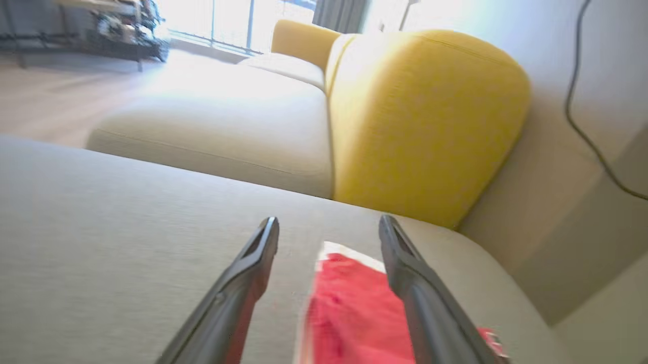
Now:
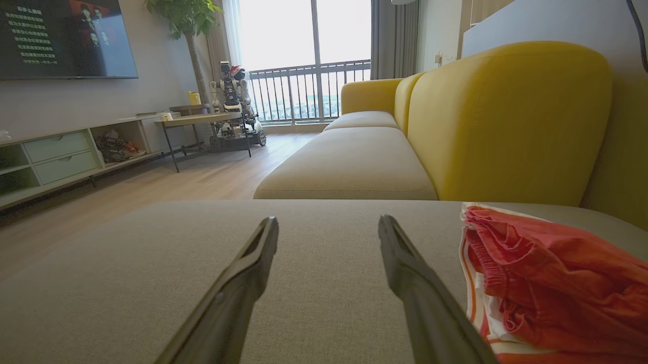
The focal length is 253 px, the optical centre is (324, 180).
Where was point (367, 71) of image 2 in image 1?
[310, 11]
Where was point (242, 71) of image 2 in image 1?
out of view
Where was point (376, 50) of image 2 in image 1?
out of view
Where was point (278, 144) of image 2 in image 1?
[182, 65]
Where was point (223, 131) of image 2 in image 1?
[110, 27]
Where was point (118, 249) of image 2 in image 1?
out of view
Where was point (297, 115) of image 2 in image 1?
[219, 36]
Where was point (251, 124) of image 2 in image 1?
[150, 29]
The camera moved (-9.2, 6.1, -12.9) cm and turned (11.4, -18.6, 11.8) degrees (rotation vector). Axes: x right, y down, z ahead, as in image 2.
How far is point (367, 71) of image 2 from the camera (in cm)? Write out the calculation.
Match in image 1: (310, 11)
Lens distortion: small
With the camera's turn undone = (310, 11) rotated by (-11.4, 18.6, -11.8) degrees = (364, 72)
Parallax in x = 364 - 367 = -3 px, too small to triangulate
Depth ≈ 335.4 cm
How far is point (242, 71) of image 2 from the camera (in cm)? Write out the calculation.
Match in image 1: out of view, so can't triangulate
Depth ≈ 303.2 cm
